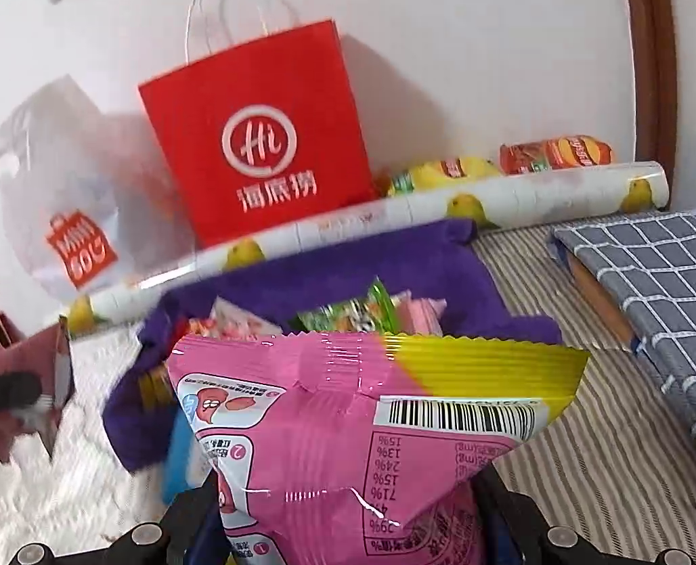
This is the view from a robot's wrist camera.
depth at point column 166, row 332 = 14.9 in
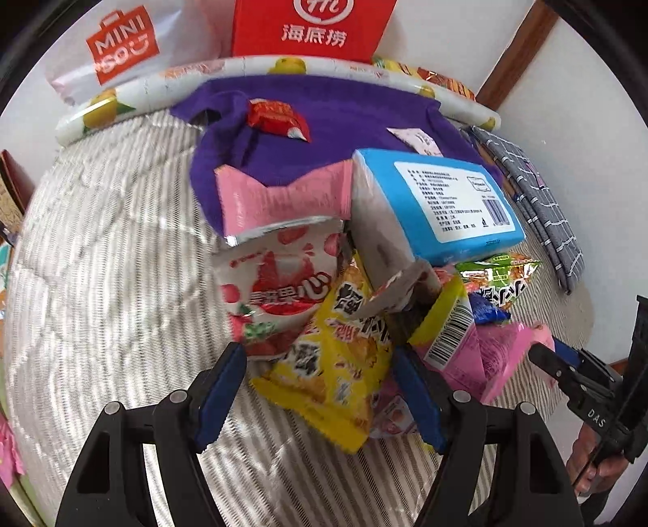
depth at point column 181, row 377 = 4.8 in
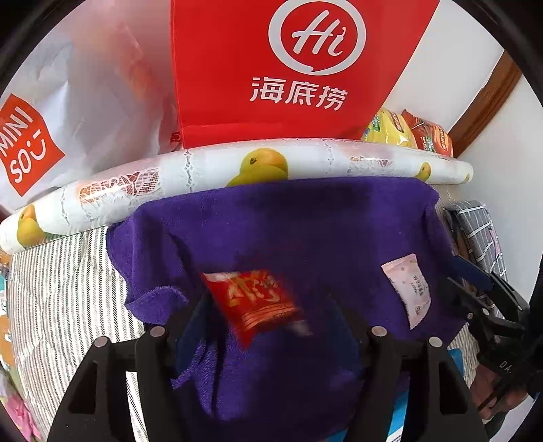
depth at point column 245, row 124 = 7.2 in
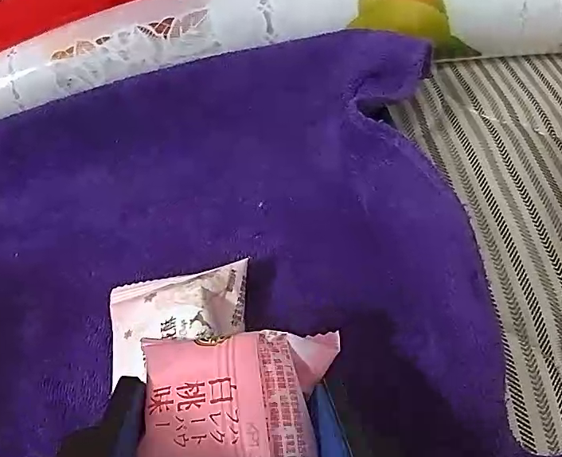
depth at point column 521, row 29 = 8.1 in
